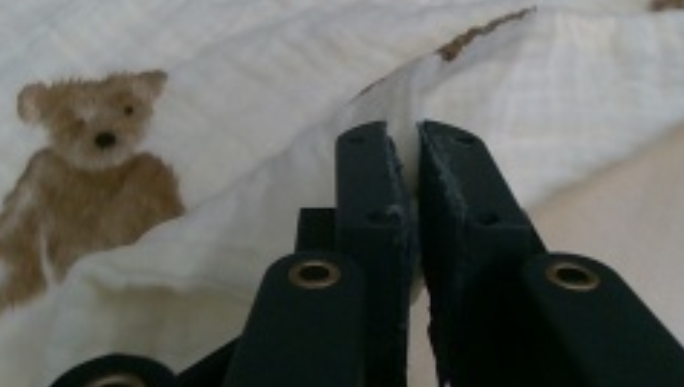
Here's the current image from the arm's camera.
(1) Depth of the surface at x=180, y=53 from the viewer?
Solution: 18 centimetres from the camera.
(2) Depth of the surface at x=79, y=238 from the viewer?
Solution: 16 centimetres from the camera.
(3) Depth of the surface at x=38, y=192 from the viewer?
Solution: 16 centimetres from the camera.
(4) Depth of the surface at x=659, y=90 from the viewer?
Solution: 18 centimetres from the camera.
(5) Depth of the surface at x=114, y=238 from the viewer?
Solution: 16 centimetres from the camera.
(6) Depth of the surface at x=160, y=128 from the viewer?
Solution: 17 centimetres from the camera.
